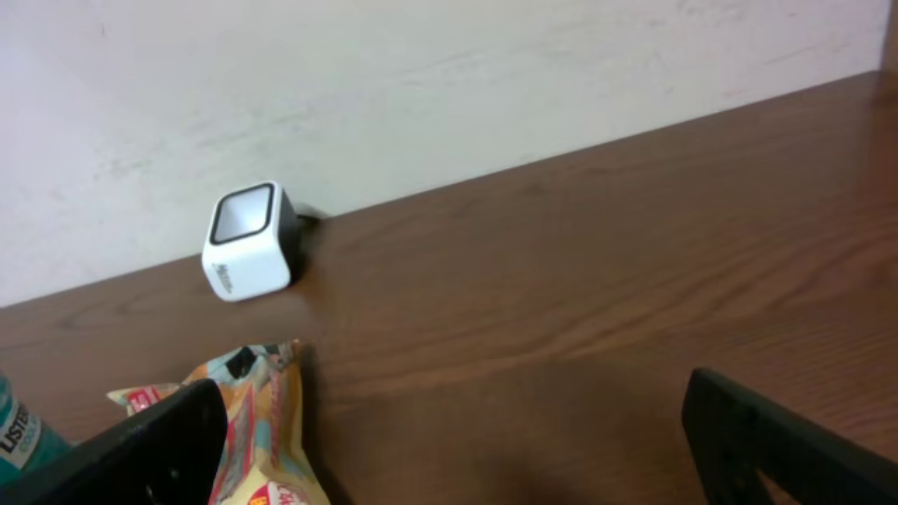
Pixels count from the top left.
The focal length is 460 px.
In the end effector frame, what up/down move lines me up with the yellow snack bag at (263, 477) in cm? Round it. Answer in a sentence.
In the wrist view, the vertical jog that puts the tool tip in line with the yellow snack bag is 13 cm down.

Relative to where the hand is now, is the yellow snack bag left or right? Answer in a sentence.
Relative to the end effector, the yellow snack bag falls on the left.

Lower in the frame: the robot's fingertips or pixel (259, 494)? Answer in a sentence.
In the frame, pixel (259, 494) appears lower than the robot's fingertips.

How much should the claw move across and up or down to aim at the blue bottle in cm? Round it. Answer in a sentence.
The sideways and vertical offset from the gripper's axis to the blue bottle is 25 cm left and 15 cm down.

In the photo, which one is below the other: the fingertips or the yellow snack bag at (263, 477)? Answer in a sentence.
The yellow snack bag at (263, 477) appears below the fingertips in the photo.

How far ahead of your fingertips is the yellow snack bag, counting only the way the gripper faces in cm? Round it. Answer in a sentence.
Along the gripper's pointing direction, the yellow snack bag lies ahead of the fingertips by 9 cm.

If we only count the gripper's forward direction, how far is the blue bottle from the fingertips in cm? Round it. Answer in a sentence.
The gripper's remaining advance to be level with the blue bottle is 13 cm.

